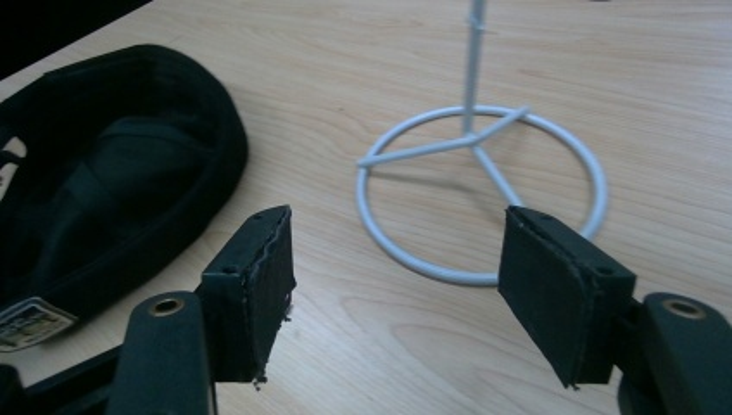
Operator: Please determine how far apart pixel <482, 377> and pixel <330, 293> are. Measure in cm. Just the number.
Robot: 8
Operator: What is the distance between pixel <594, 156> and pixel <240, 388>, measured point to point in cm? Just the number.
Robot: 22
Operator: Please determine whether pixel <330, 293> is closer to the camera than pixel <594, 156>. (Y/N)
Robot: Y.
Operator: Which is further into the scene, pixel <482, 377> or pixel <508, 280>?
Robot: pixel <482, 377>
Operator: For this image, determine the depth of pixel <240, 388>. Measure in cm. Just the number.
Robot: 16
